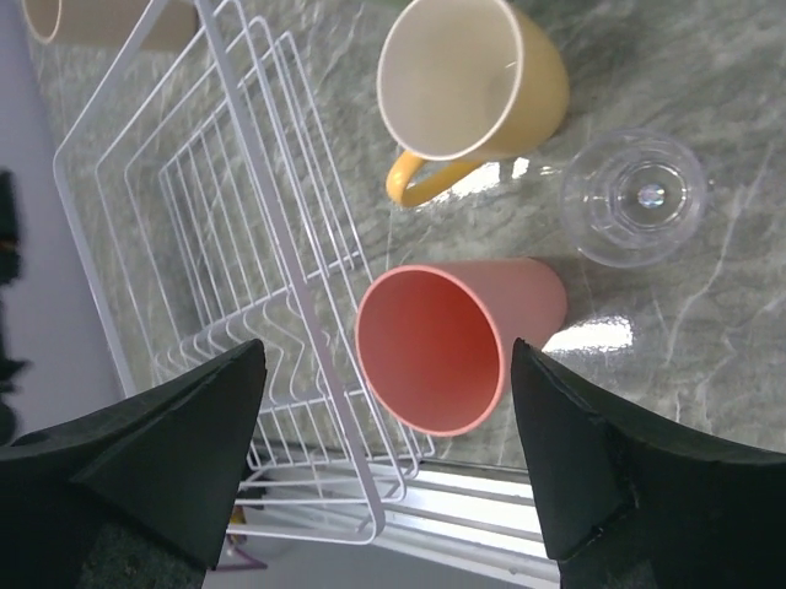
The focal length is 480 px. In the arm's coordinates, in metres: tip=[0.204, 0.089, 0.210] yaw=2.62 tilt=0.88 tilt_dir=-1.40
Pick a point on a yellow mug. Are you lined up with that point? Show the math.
Yellow mug: pixel (473, 91)
Going straight down, the gripper lands at: (592, 261)
Error right in the picture ≈ -0.077 m
Error up in the picture ≈ 0.107 m
Picture right, in the arm's axes = (cos(yaw), sin(yaw)) = (cos(2.62), sin(2.62)) = (-0.867, 0.498)
Picture up, in the arm's axes = (-sin(yaw), cos(yaw)) = (-0.498, -0.867)
Move = error right × picture right + error up × picture up = -0.077 × (-0.867, 0.498) + 0.107 × (-0.498, -0.867) = (0.013, -0.131) m
Goal = tip + move = (0.204, 0.089) + (0.013, -0.131) = (0.217, -0.042) m
Length of the move = √(0.013² + (-0.131)²) = 0.132 m
Lined up (within 0.02 m)? 0.132 ≥ 0.02, so no
